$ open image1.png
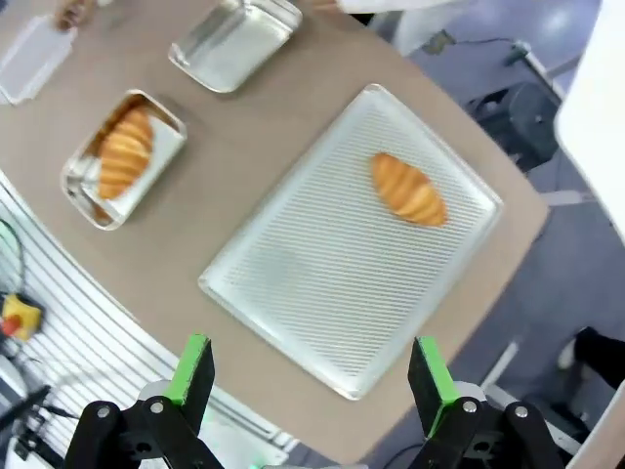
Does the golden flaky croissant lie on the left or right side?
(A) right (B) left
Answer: A
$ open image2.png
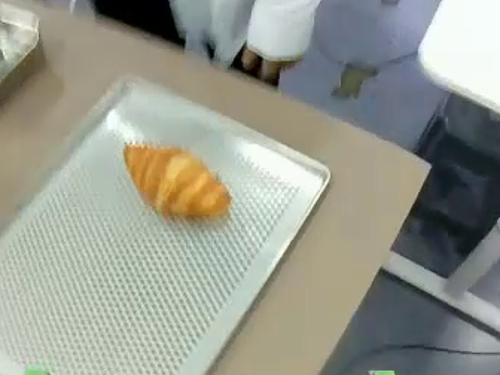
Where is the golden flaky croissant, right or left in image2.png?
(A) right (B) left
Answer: B
